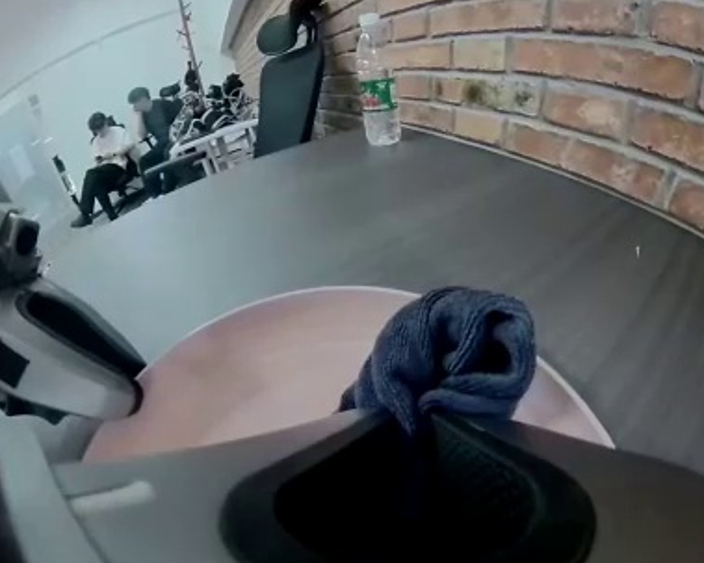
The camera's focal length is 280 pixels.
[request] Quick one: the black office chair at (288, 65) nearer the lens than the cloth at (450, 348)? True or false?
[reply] false
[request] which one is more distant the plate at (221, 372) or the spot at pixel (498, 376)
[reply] the plate at (221, 372)
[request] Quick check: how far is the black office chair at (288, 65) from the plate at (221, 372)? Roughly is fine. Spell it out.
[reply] thirty-seven inches
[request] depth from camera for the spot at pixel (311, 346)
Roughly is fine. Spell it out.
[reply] seven inches
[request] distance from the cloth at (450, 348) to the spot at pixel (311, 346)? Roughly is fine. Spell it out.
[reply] four inches
